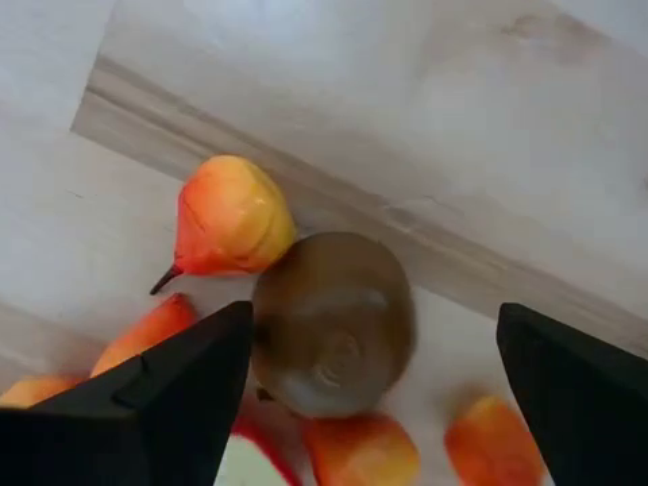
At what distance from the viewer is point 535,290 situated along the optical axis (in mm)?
136

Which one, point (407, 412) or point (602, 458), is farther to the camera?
point (407, 412)

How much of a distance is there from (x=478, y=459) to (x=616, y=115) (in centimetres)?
10.7

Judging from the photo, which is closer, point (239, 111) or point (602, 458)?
point (602, 458)

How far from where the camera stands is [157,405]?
62mm

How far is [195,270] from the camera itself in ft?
0.371

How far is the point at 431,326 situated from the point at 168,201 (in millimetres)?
87

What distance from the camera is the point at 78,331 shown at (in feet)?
0.434

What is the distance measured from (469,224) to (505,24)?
5.6cm

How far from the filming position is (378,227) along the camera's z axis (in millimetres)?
129

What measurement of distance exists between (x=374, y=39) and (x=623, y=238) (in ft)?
0.317

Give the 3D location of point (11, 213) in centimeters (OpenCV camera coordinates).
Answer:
(-8.7, -0.8, 12.4)

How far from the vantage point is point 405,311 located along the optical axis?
0.118 meters

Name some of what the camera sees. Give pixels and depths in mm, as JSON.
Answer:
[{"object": "round brown kiwi", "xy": [334, 321], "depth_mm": 106}]

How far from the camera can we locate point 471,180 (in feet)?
0.418

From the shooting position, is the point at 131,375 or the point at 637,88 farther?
the point at 637,88

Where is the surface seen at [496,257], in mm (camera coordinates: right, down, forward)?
(53, 4, 133)

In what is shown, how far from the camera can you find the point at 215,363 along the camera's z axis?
0.083 metres
